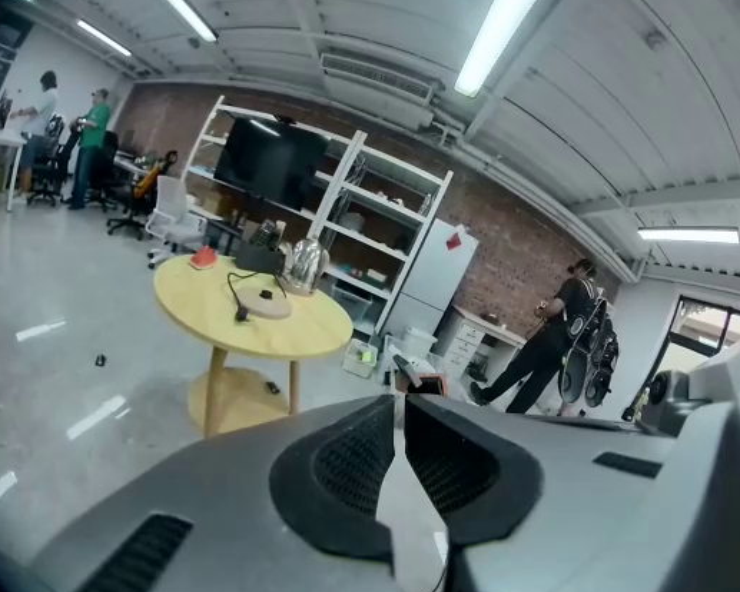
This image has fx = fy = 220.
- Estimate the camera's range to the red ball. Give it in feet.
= Not found.
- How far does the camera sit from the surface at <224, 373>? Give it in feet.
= 2.6
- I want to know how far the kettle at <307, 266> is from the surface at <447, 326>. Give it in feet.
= 7.1
